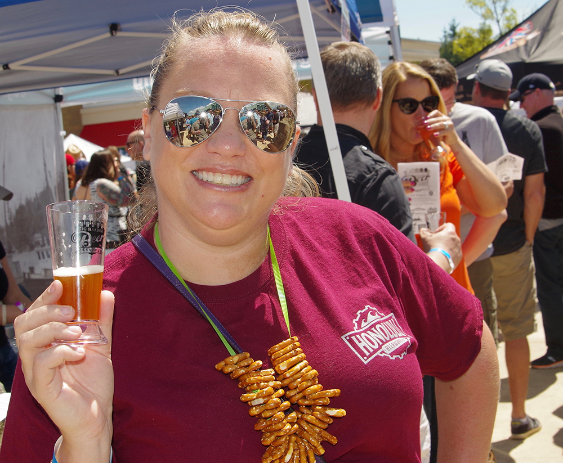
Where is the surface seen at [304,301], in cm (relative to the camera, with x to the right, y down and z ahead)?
(6, 19, 136)

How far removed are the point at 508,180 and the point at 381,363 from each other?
2778 millimetres

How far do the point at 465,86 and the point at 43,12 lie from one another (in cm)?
740

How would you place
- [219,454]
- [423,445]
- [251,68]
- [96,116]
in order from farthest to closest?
[96,116] > [423,445] > [251,68] > [219,454]

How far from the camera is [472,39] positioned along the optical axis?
40125mm

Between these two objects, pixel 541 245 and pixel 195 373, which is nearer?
pixel 195 373

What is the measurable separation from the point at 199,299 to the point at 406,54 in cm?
2839

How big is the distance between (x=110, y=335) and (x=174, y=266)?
0.26m

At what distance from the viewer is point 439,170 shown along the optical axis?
255 cm

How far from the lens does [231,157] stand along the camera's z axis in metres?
1.32

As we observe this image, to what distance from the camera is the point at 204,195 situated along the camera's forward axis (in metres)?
1.30

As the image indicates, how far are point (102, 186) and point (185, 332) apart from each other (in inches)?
196

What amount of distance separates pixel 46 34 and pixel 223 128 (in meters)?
3.14

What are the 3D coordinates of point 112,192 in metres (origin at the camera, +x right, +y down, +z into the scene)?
(-1.96, -0.45, 5.79)

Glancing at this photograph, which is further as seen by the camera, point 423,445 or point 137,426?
point 423,445

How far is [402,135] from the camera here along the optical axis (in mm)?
2902

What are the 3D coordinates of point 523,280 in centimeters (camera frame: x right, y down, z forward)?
(206, 42, 424)

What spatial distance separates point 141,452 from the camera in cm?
114

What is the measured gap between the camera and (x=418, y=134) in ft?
9.33

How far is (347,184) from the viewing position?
7.30 feet

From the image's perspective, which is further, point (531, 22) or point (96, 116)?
point (96, 116)

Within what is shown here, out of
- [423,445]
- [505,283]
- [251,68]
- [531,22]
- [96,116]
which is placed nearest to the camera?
[251,68]

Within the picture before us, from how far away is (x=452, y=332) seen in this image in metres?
1.56
